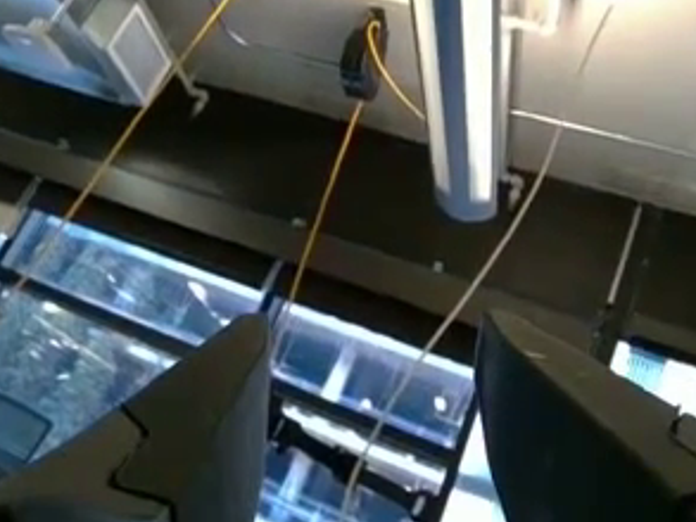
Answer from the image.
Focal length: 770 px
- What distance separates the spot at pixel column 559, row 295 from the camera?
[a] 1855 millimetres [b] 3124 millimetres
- b
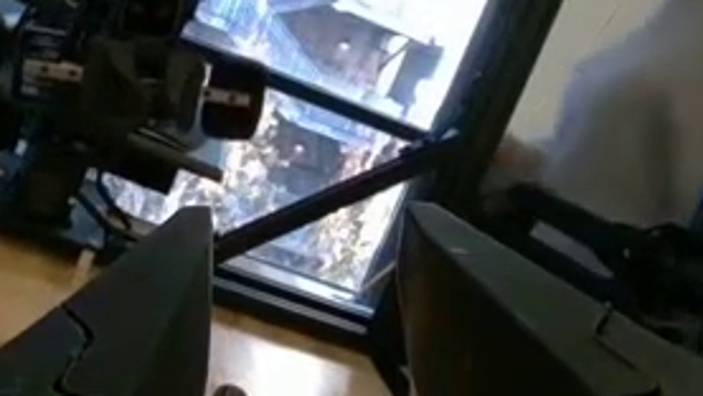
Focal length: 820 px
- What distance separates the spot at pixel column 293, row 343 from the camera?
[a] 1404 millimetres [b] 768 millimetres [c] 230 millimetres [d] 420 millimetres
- b
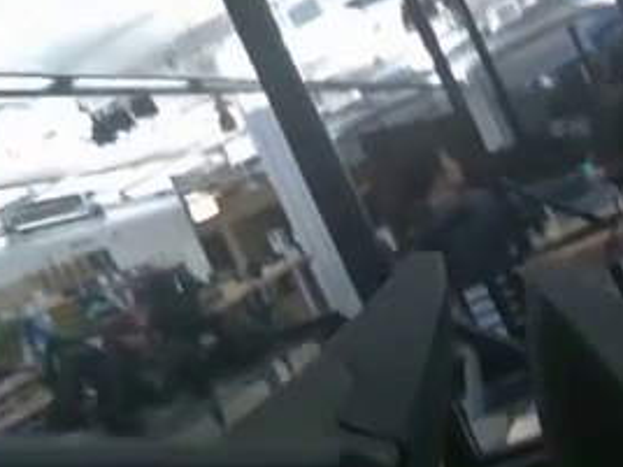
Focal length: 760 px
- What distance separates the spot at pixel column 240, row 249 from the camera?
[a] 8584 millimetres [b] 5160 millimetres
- b
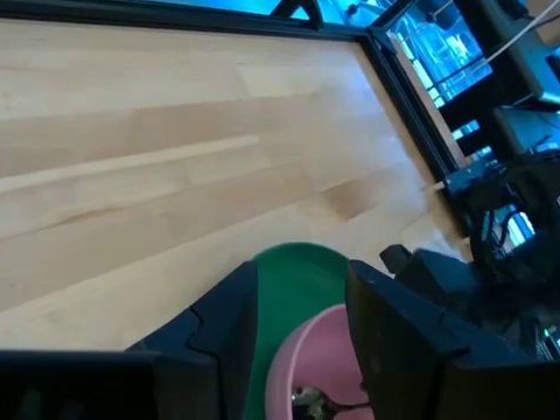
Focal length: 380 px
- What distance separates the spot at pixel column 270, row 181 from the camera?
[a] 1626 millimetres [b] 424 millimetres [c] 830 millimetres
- b
